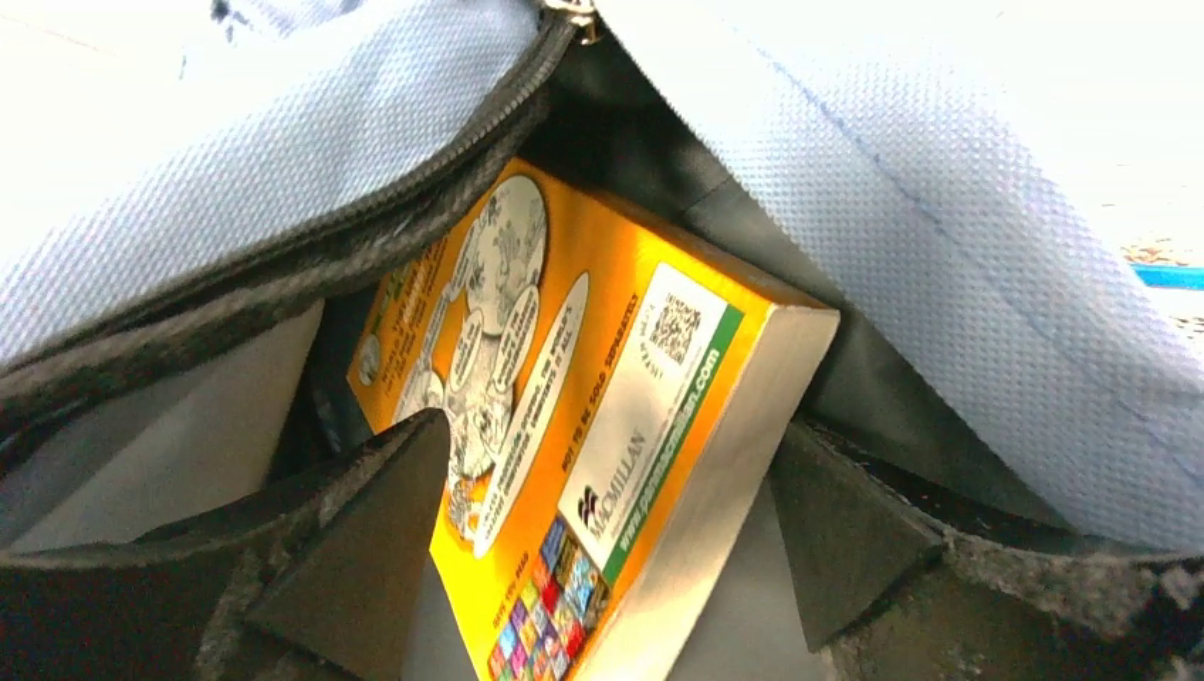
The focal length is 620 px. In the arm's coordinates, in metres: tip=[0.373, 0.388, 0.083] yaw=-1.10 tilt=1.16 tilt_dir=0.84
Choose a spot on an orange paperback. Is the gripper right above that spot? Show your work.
Orange paperback: at (568, 355)
Where the gripper would land: (604, 422)
Gap right in the image ≈ -0.003 m
Gap up in the image ≈ 0.015 m
Image right, in the arm's axes = (cos(yaw), sin(yaw)) = (cos(-1.10), sin(-1.10)) = (0.454, -0.891)
Image up, in the arm's axes = (-sin(yaw), cos(yaw)) = (0.891, 0.454)
Move = gap right × image right + gap up × image up = -0.003 × (0.454, -0.891) + 0.015 × (0.891, 0.454) = (0.012, 0.009) m
Goal = tip + move = (0.373, 0.388) + (0.012, 0.009) = (0.385, 0.397) m
Distance to move = √(0.012² + 0.009²) = 0.015 m
Lined up (within 0.02 m)? 0.015 < 0.02, so yes
